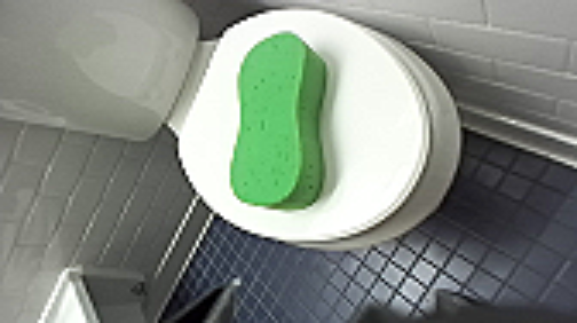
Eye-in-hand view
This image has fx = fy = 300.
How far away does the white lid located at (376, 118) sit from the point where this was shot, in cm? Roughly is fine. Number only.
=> 37
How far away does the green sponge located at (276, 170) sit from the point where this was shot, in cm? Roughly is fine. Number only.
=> 37
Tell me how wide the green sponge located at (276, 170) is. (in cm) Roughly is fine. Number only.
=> 10
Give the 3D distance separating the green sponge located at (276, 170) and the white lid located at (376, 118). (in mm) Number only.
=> 138
